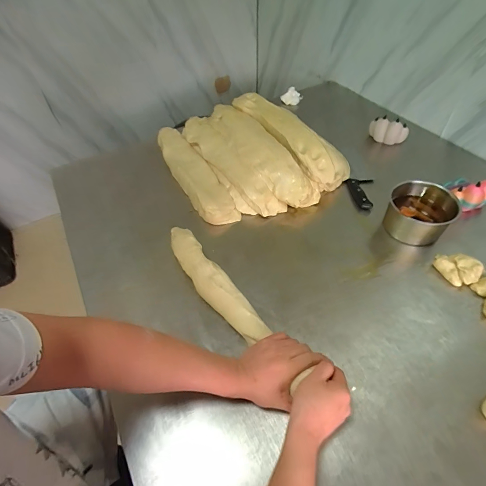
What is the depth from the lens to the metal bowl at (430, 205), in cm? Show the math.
Edges: (384, 213), (460, 213)
True size parallel to the image plane ~ 19.5 cm
Apparent size = 460 - 384 = 76 px
Focal length ~ 310 px
Distance = focal length * true size / apparent size = 310 * 19.5 / 76 = 79.5 cm
